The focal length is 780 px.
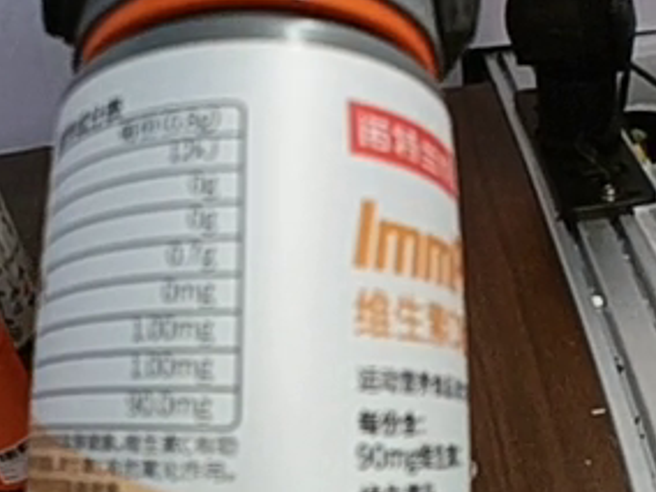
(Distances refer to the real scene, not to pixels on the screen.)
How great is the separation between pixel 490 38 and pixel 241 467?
0.734 metres

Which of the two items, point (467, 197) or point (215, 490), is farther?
point (467, 197)

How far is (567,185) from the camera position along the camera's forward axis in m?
0.525

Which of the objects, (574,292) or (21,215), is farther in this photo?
(21,215)

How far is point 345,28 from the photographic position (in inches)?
3.24

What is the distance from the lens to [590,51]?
49.1 cm

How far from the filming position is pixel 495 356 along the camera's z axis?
16.57 inches

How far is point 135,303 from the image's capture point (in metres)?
0.071

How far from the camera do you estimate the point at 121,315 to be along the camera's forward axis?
71 millimetres

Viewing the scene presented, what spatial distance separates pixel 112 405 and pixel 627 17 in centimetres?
49.7

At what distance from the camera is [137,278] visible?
7.2cm

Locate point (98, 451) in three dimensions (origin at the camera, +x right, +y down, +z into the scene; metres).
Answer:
(-0.021, 0.019, 0.069)

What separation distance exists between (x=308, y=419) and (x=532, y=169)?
53.6cm

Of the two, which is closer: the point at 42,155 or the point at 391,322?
the point at 391,322

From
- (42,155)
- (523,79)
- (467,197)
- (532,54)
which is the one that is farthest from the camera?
(42,155)

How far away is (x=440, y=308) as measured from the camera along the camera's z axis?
8.0 centimetres

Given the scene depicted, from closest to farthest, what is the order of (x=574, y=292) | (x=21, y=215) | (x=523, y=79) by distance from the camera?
(x=574, y=292) → (x=21, y=215) → (x=523, y=79)

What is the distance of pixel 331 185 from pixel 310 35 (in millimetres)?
17

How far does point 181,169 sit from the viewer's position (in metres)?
0.074

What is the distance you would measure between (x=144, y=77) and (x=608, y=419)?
34.8 cm

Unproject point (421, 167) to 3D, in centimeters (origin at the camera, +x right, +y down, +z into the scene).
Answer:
(1.0, -0.8, 8.3)

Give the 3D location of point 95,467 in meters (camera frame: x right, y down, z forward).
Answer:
(-0.021, 0.021, 0.068)
